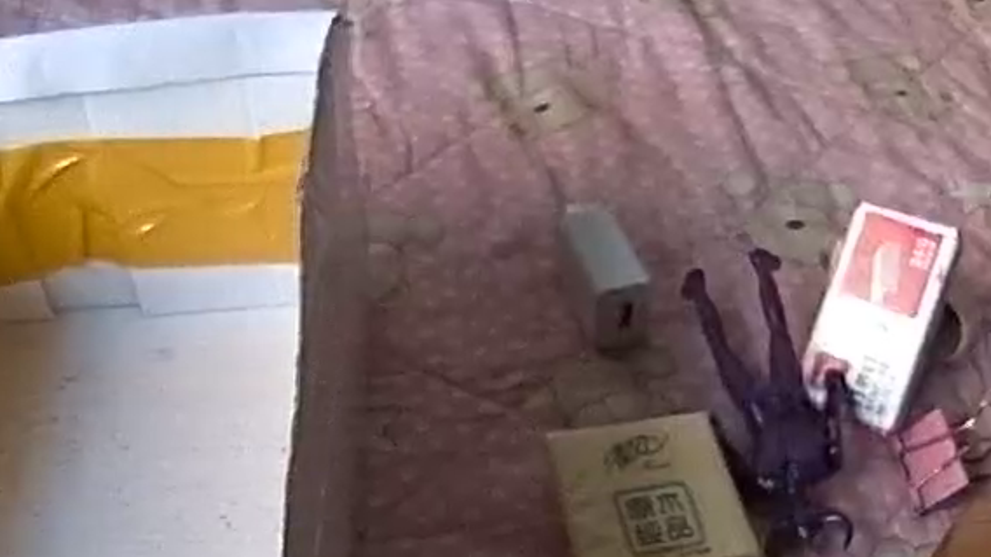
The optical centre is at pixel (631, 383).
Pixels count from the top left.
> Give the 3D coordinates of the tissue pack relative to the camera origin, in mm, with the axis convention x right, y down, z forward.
[10, 48, 299]
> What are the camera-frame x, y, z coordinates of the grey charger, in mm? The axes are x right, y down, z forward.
[-7, -33, 366]
